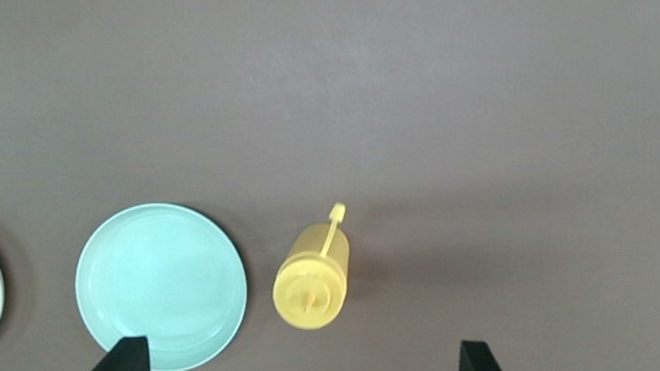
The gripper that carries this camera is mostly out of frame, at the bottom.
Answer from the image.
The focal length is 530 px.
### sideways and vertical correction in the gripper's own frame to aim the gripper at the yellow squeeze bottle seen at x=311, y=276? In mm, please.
left by 14 mm and down by 69 mm

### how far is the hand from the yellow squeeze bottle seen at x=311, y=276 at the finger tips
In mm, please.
~284 mm

